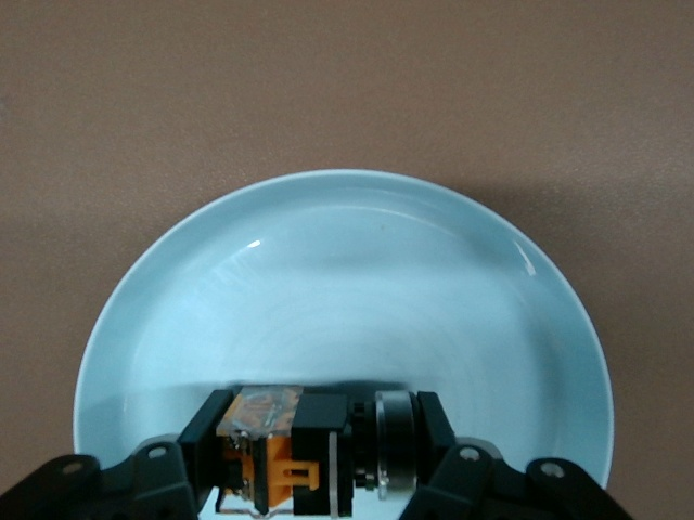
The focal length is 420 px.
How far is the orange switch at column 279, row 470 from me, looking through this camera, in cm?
12.5
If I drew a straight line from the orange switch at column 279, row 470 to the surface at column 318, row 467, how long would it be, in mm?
12
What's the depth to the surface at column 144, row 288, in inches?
5.7
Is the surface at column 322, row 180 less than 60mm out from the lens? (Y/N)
N
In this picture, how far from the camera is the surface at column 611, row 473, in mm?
168
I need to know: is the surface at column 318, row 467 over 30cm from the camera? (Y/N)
N
